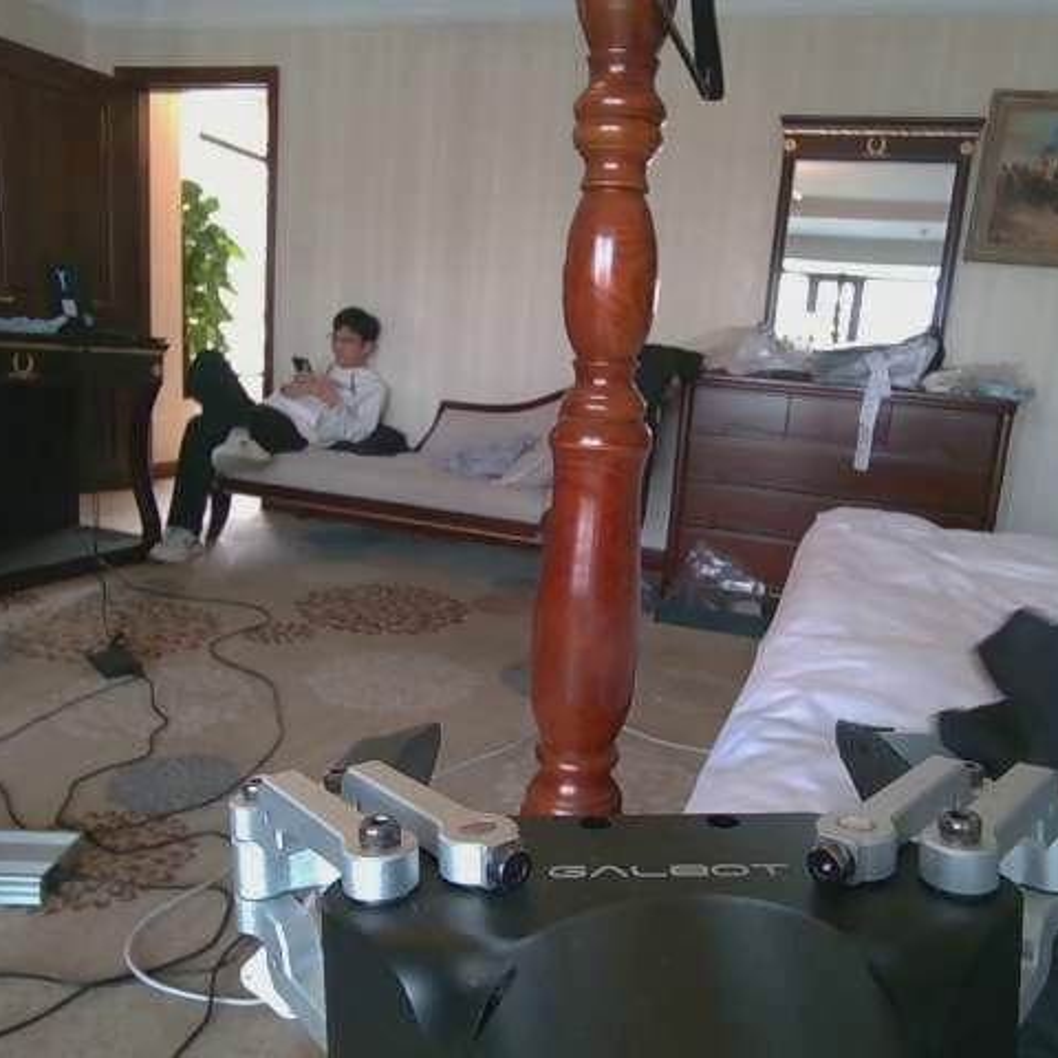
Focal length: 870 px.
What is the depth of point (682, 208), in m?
3.619
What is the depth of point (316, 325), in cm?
417.1
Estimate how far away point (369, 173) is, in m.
3.980
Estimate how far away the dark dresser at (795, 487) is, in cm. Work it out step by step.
Real span ≈ 113.6 cm
Edge pixels: (678, 477), (997, 505)
Apparent span = √((997 − 678)² + (505 − 477)²) = 320 px
Distance = focal length × real span / apparent span = 870 × 113.6 / 320 = 308.9 cm
